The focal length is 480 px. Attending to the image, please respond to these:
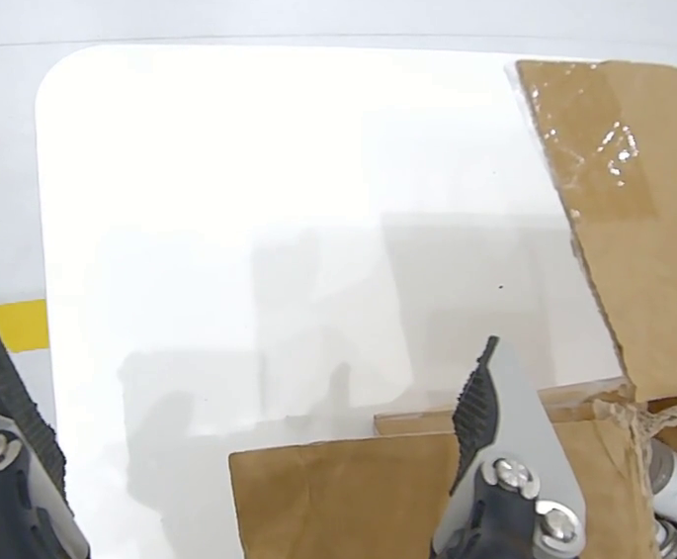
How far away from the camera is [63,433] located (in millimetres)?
216

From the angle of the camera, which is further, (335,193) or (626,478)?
(335,193)

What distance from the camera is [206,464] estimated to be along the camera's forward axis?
0.237m

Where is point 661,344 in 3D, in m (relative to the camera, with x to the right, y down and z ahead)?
(0.092, 0.019, 0.149)

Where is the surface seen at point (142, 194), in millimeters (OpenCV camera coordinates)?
(-115, -51, 271)

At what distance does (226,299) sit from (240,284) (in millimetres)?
13

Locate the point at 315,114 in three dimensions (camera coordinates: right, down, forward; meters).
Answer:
(-0.016, -0.112, 0.333)

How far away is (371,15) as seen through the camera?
49.70 inches

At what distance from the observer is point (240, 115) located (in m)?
0.312

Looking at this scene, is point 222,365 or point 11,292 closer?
point 222,365

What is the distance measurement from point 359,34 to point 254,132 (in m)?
1.051

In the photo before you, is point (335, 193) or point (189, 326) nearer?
point (189, 326)

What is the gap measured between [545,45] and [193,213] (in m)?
1.454

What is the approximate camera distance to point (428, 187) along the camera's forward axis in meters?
0.346

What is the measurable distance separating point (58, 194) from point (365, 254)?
7.45 inches

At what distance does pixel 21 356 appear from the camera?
2.514 ft

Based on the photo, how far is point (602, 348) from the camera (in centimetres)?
35.4

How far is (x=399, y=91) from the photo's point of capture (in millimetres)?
364

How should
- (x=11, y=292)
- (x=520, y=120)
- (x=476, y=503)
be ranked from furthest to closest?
(x=11, y=292) > (x=520, y=120) > (x=476, y=503)

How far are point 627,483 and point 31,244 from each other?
967mm

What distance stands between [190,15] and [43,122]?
989mm

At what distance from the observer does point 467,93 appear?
0.387 metres

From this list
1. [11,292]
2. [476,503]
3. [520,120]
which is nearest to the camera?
[476,503]
